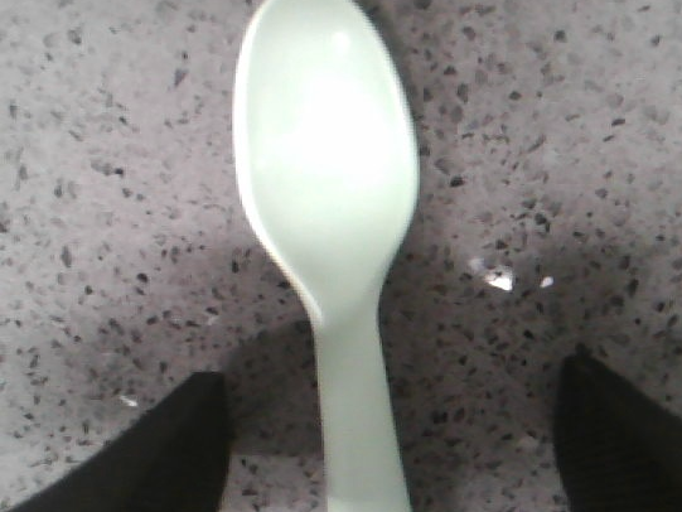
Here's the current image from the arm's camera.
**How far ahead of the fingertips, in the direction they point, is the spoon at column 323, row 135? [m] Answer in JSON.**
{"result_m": 0.007}

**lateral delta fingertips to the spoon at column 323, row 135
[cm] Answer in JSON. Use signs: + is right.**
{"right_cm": -1.2}

